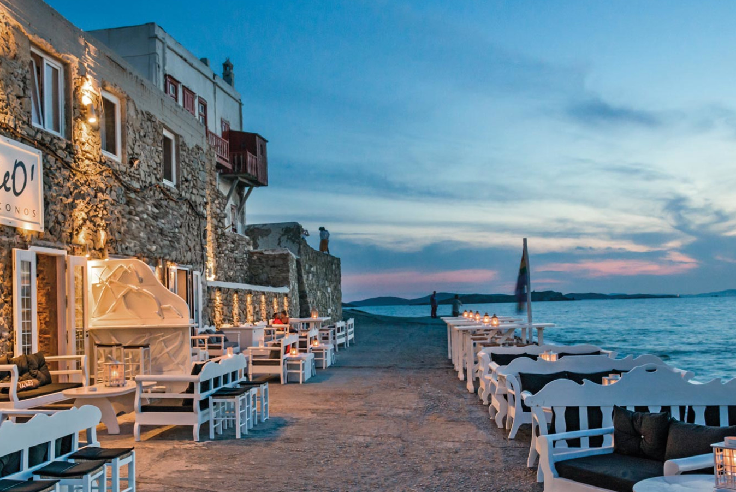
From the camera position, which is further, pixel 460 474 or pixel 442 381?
pixel 442 381

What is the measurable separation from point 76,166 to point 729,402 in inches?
359

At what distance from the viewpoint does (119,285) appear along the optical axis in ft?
36.5

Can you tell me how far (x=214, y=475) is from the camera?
569cm

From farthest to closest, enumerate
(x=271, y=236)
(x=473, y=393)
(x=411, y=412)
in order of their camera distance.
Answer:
(x=271, y=236) > (x=473, y=393) > (x=411, y=412)

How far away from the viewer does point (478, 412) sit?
8.53 meters

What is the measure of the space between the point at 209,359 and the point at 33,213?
4403 mm

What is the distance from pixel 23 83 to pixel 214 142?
41.2ft

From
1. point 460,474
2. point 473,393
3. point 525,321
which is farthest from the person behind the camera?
point 525,321

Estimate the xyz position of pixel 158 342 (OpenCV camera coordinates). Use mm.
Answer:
(-3289, 1509, 11443)

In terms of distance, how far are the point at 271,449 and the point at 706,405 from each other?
3.67 metres

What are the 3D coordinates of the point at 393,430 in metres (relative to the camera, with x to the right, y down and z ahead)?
(0.26, 1.88, 7.48)

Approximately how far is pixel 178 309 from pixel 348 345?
32.5 feet

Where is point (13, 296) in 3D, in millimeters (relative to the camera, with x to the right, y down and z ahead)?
(-4421, 628, 9043)

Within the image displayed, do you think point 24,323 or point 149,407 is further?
point 24,323

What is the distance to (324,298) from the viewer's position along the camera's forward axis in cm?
2972

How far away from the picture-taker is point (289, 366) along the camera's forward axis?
14.3 metres

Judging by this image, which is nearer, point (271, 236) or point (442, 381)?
point (442, 381)

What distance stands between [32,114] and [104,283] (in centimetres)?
272

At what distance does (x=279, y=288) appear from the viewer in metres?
23.4

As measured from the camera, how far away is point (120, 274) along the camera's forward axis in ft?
36.5

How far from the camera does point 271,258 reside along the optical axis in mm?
24067

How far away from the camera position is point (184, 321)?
11405mm
